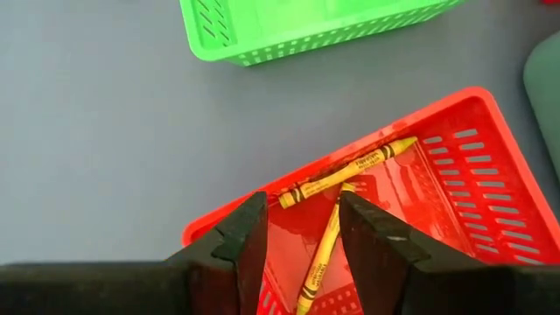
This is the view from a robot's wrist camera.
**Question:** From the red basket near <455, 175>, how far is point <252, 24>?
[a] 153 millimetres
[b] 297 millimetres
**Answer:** [a] 153 millimetres

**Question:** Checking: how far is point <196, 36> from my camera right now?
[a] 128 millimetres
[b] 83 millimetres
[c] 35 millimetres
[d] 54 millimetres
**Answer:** [a] 128 millimetres

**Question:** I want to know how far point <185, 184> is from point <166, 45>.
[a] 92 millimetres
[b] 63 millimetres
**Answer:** [a] 92 millimetres

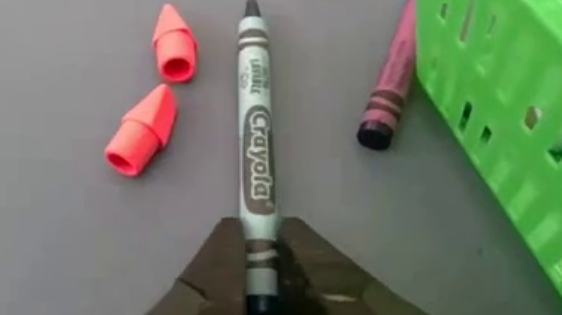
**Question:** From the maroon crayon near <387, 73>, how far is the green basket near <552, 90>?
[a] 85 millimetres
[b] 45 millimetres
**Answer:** [b] 45 millimetres

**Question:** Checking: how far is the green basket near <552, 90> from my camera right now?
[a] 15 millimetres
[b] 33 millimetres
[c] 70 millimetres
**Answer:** [c] 70 millimetres

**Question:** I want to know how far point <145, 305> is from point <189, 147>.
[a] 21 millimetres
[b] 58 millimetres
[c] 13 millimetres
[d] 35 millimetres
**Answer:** [d] 35 millimetres

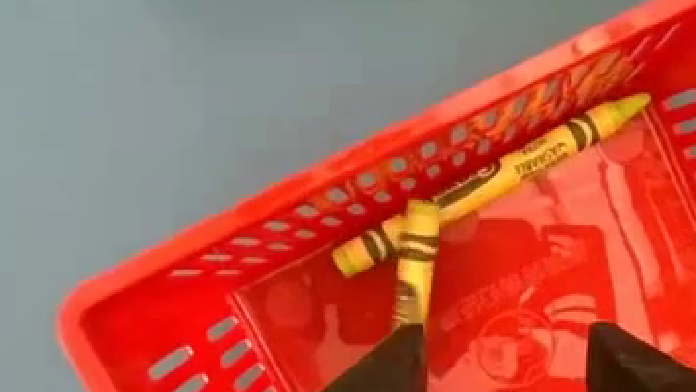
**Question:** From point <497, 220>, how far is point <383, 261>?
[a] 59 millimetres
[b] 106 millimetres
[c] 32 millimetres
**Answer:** [c] 32 millimetres

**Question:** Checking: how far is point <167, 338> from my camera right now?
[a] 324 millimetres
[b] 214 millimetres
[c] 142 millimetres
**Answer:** [c] 142 millimetres

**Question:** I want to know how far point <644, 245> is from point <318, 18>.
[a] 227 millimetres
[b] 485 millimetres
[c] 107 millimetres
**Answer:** [c] 107 millimetres

